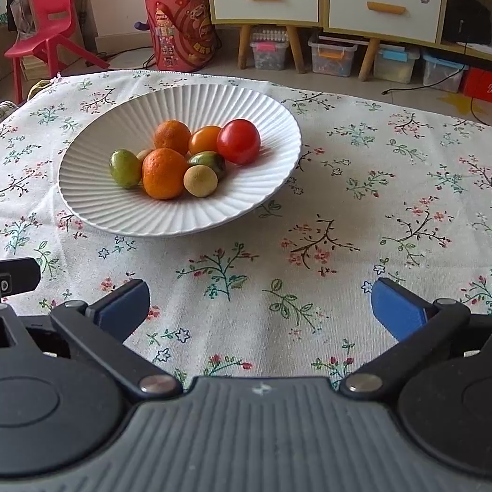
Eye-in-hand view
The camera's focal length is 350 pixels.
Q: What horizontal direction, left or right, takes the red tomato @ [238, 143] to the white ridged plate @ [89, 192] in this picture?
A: left
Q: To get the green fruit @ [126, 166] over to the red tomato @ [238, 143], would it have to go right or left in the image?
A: right
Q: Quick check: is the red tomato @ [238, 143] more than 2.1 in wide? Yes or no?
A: No.
